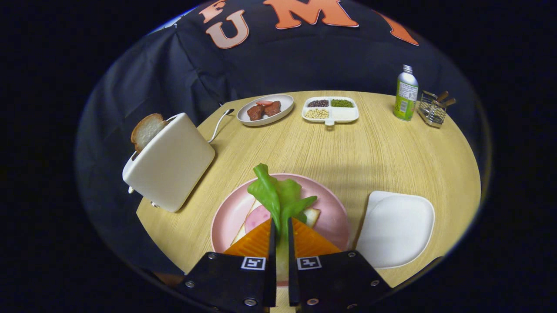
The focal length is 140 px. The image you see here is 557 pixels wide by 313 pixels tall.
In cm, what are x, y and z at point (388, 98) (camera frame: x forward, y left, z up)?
(38.3, -41.0, 28.3)

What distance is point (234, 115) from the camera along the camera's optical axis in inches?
20.87

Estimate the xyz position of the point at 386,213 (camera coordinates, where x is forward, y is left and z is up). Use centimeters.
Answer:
(15.5, -15.2, -8.6)

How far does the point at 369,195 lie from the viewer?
0.20 metres

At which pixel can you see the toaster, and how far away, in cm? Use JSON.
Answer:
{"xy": [170, 163], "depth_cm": 22.3}

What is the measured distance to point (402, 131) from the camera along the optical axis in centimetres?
25.8

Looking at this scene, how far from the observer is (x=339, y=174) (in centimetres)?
24.3

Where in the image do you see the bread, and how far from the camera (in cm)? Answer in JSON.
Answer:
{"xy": [311, 216], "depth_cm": 18.3}

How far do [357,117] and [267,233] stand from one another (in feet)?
1.15

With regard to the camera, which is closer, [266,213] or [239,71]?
[266,213]

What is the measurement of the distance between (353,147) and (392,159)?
0.09 m

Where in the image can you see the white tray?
(396, 228)

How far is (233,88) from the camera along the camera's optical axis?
0.82m

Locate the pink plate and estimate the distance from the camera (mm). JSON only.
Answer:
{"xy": [226, 219], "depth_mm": 209}

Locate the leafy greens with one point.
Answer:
[278, 196]

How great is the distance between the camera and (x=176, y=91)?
630 millimetres

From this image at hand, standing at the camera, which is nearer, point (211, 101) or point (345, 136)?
point (345, 136)

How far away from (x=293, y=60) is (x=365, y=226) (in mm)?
746

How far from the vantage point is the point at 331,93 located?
1.616 ft

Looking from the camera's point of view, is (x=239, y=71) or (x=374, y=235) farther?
(x=239, y=71)

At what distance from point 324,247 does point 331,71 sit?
27.70 inches

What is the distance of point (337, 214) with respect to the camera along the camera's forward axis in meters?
0.18
